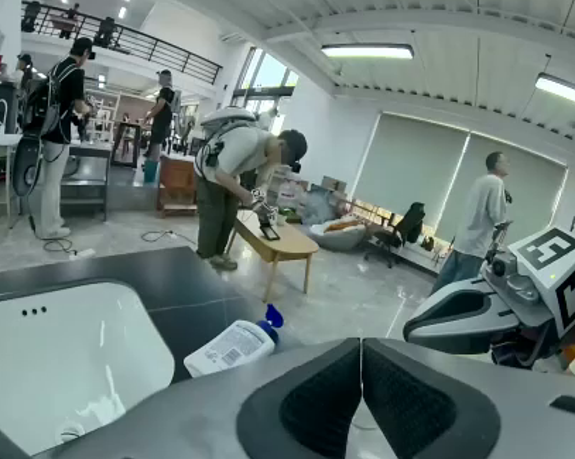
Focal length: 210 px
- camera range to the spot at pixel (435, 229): 9.8 feet
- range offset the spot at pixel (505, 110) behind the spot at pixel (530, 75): 2.9 feet
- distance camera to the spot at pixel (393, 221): 11.5 feet
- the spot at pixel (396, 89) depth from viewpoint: 10.3 feet
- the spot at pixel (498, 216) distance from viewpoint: 3.7 feet
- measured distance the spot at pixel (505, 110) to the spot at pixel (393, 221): 8.8 feet
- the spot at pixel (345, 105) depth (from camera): 12.9 feet
